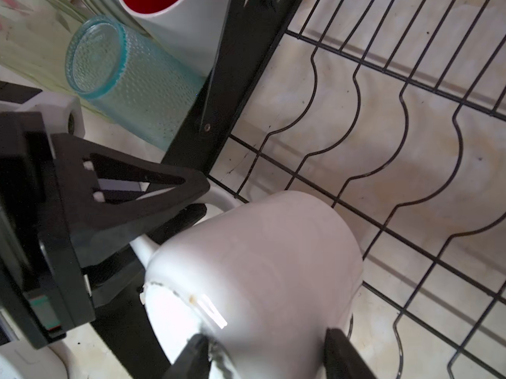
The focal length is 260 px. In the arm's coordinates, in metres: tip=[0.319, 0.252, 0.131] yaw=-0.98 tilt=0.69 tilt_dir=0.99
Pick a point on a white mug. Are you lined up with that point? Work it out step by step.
White mug: at (255, 279)
Where the gripper would land if it went straight down: (265, 354)
Offset right in the image ≈ 0.000 m
Offset up in the image ≈ 0.027 m
Image right, in the arm's axes = (cos(yaw), sin(yaw)) = (cos(-0.98), sin(-0.98)) = (0.557, -0.830)
Image up, in the arm's axes = (-sin(yaw), cos(yaw)) = (0.830, 0.557)
Move = offset right × image right + offset up × image up = 0.000 × (0.557, -0.830) + 0.027 × (0.830, 0.557) = (0.022, 0.015) m
New position = tip + move = (0.319, 0.252) + (0.022, 0.015) = (0.341, 0.267) m
Distance to move = √(0.022² + 0.015²) = 0.027 m
Lined up (within 0.02 m)? 0.027 ≥ 0.02, so no
